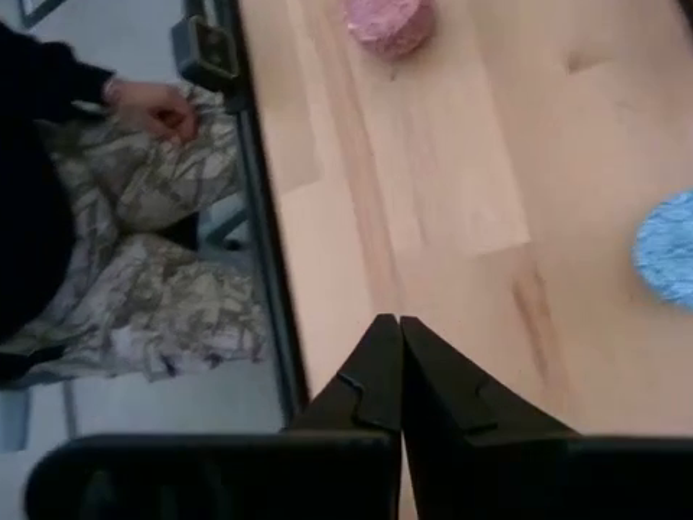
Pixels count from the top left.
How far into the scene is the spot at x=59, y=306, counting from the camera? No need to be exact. 73 centimeters
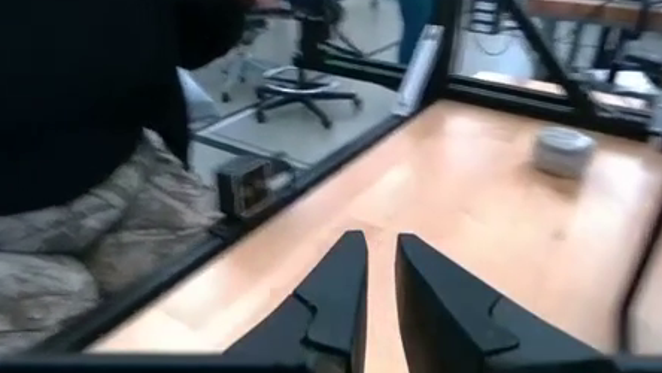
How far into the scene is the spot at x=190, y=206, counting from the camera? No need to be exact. 82 centimeters
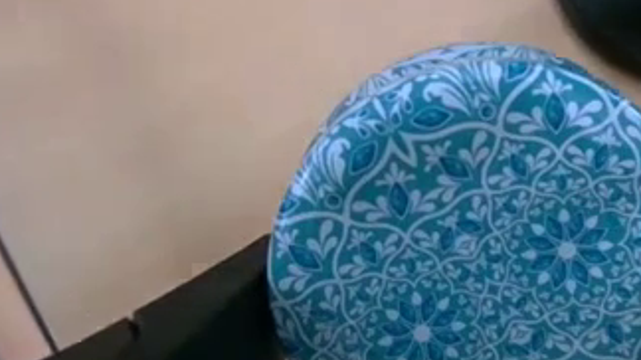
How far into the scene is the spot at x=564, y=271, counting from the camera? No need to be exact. 8 centimeters
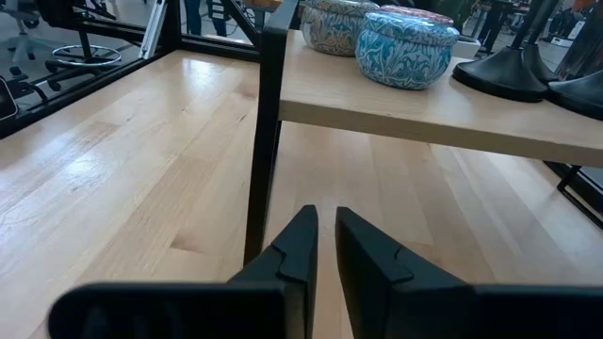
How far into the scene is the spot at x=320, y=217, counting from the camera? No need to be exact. 30 centimeters
